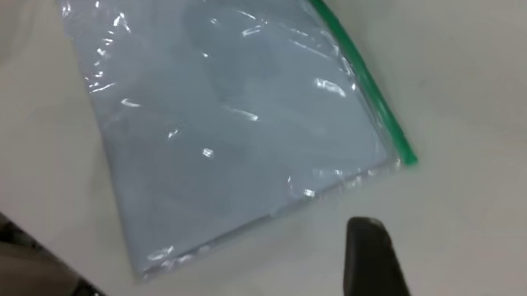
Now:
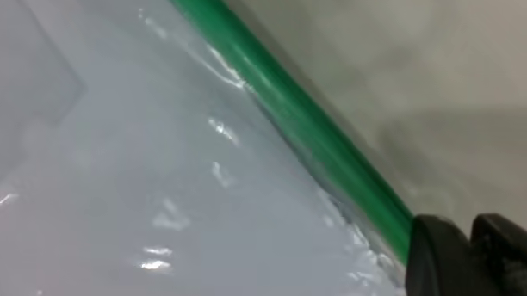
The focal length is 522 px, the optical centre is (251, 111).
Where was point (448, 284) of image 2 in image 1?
on the gripper
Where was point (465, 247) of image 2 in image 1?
on the gripper
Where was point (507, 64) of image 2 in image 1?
[491, 38]
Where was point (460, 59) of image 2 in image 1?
[473, 37]
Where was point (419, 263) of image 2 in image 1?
on the gripper
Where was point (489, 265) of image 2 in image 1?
on the gripper
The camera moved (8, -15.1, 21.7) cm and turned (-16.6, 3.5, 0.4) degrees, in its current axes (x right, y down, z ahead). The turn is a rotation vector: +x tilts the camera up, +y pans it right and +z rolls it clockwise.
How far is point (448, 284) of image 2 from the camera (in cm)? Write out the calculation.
In image 1: it moves with the camera, so can't triangulate
Depth by eye ≈ 9.2 cm
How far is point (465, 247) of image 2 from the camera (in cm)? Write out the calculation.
In image 1: it moves with the camera, so can't triangulate
Depth by eye ≈ 10.7 cm
